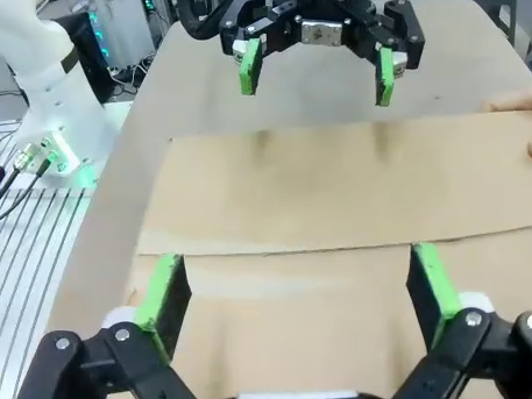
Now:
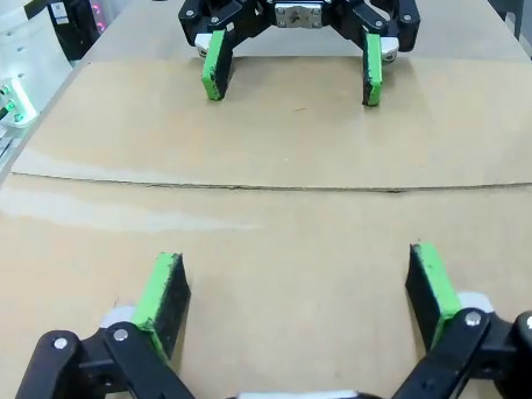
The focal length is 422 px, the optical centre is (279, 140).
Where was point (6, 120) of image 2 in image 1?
[49, 171]
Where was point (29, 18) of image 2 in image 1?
[66, 72]
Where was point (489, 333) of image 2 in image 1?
on the gripper
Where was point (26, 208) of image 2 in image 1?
hidden
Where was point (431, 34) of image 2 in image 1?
[448, 63]
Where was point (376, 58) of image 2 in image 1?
moved
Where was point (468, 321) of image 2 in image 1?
on the gripper
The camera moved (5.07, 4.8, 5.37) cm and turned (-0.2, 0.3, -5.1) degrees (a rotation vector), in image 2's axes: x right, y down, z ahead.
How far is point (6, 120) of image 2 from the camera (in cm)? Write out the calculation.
Match in image 1: (49, 171)
Lens distortion: too large to triangulate
Depth ≈ 61.3 cm
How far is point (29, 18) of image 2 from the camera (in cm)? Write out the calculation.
Match in image 1: (66, 72)
Lens distortion: too large to triangulate
Depth ≈ 54.0 cm
